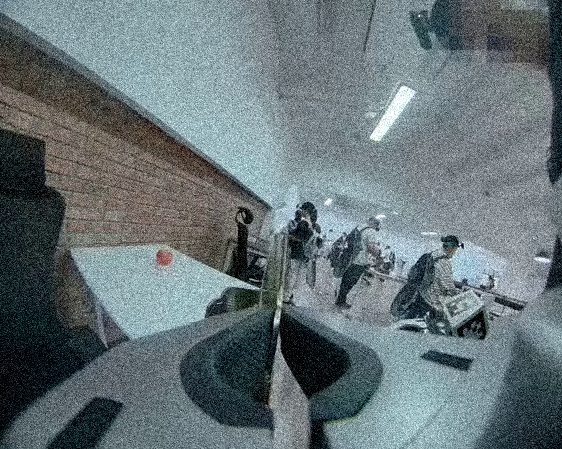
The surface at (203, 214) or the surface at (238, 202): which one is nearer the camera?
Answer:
The surface at (203, 214)
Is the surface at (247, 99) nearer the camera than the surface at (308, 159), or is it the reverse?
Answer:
The surface at (247, 99)
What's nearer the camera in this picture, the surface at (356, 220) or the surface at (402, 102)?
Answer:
The surface at (402, 102)
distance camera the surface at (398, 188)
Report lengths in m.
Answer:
3.15 m
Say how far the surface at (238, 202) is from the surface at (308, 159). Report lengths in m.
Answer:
2.13 m
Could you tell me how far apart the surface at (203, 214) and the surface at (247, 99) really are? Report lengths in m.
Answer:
1.17 m
